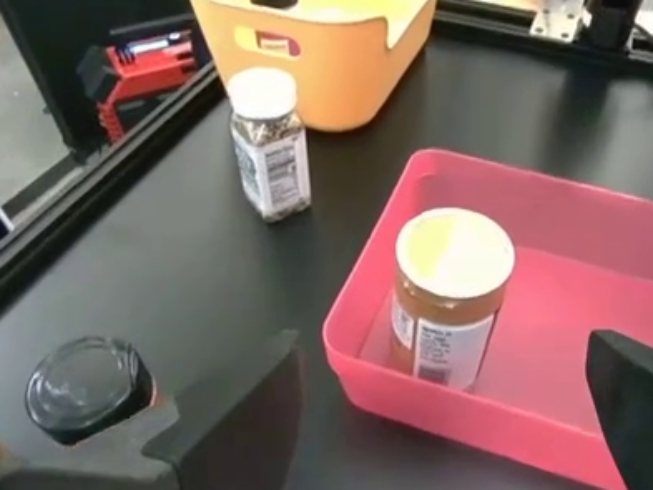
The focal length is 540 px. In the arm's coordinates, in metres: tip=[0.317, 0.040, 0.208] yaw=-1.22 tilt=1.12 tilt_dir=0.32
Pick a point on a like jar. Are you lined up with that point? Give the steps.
Like jar: pixel (449, 293)
Spot straight below the gripper: below the image
Offset right in the image ≈ 0.018 m
Offset up in the image ≈ 0.098 m
Image right, in the arm's axes = (cos(yaw), sin(yaw)) = (cos(-1.22), sin(-1.22)) = (0.344, -0.939)
Image up, in the arm's axes = (-sin(yaw), cos(yaw)) = (0.939, 0.344)
Move = offset right * image right + offset up * image up = 0.018 * (0.344, -0.939) + 0.098 * (0.939, 0.344) = (0.098, 0.017) m
New position = tip + move = (0.317, 0.040) + (0.098, 0.017) = (0.415, 0.057) m
Length of the move = sqrt(0.098^2 + 0.017^2) = 0.099 m
Lined up (within 0.02 m)? 0.099 >= 0.02, so no
